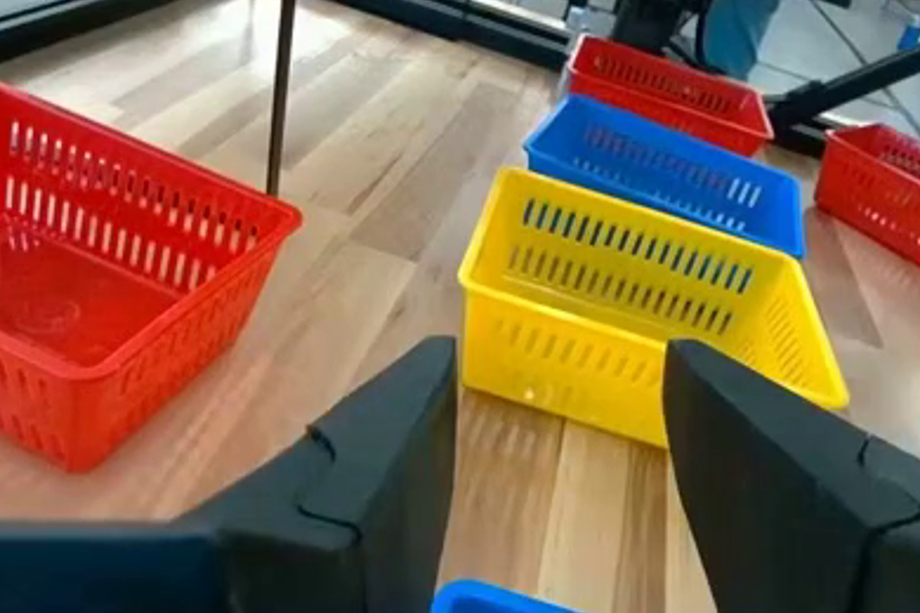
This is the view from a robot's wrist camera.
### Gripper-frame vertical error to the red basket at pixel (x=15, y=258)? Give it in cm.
Down: 5.5 cm.

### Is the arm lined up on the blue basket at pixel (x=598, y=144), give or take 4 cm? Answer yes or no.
No.

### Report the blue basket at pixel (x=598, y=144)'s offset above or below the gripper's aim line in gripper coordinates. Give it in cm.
Down: 5.4 cm.

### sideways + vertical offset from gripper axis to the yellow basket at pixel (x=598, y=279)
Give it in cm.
Right: 3.6 cm; down: 9.6 cm.

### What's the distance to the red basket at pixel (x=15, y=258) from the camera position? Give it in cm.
30.7 cm.

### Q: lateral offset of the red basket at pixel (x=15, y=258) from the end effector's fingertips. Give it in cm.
Left: 20.9 cm.

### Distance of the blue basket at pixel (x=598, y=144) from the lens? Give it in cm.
49.7 cm.

